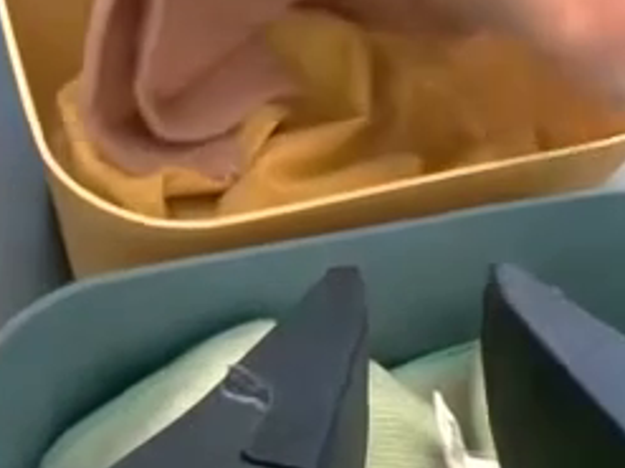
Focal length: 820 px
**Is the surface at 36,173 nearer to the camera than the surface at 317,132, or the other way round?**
the surface at 317,132

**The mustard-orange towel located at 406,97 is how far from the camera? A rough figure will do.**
0.36 m

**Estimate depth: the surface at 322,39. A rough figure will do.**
0.35 m

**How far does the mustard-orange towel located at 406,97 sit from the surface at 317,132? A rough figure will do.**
0.04 m

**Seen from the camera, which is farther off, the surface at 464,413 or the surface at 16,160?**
the surface at 16,160

